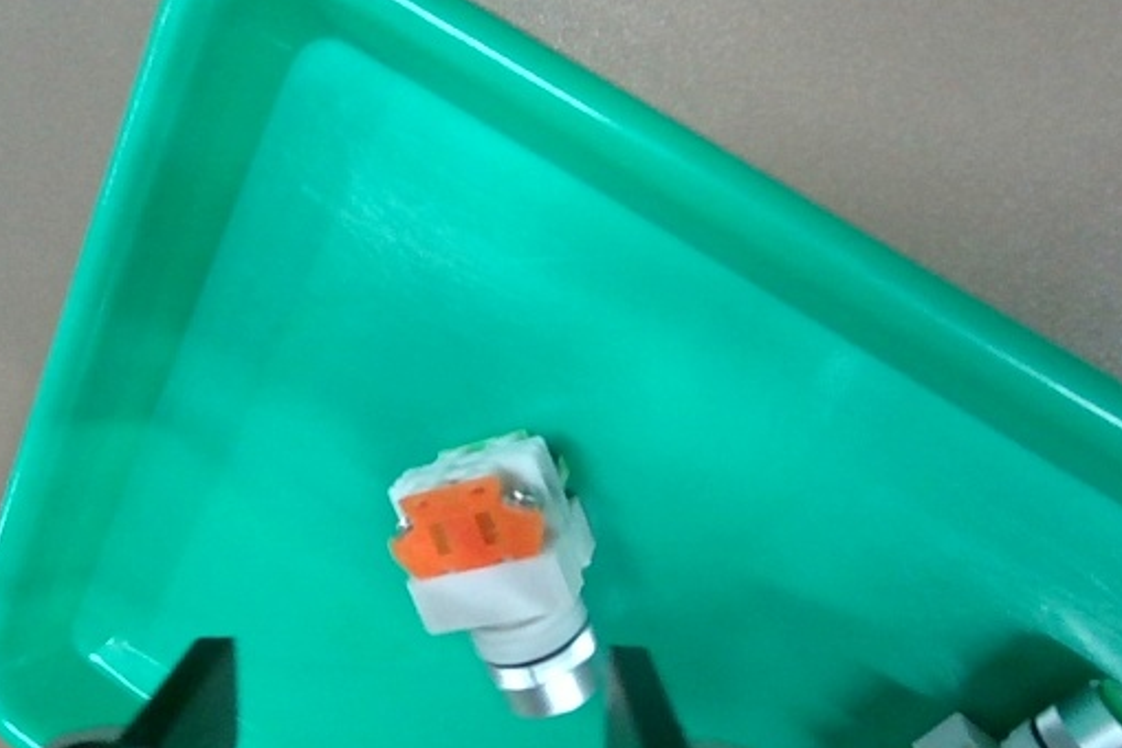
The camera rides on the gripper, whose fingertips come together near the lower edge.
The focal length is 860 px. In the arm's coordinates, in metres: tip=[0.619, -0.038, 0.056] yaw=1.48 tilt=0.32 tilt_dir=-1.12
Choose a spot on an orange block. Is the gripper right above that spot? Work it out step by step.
Orange block: pixel (489, 555)
Spot straight below the gripper: (467, 627)
Error right in the picture ≈ 0.006 m
Error up in the picture ≈ 0.020 m
Picture right, in the arm's axes = (cos(yaw), sin(yaw)) = (cos(1.48), sin(1.48)) = (0.091, 0.996)
Picture up, in the arm's axes = (-sin(yaw), cos(yaw)) = (-0.996, 0.091)
Move = error right × picture right + error up × picture up = 0.006 × (0.091, 0.996) + 0.020 × (-0.996, 0.091) = (-0.019, 0.008) m
Goal = tip + move = (0.619, -0.038) + (-0.019, 0.008) = (0.600, -0.030) m
Distance to move = √((-0.019)² + 0.008²) = 0.021 m
Lined up (within 0.02 m)? 0.021 ≥ 0.02, so no
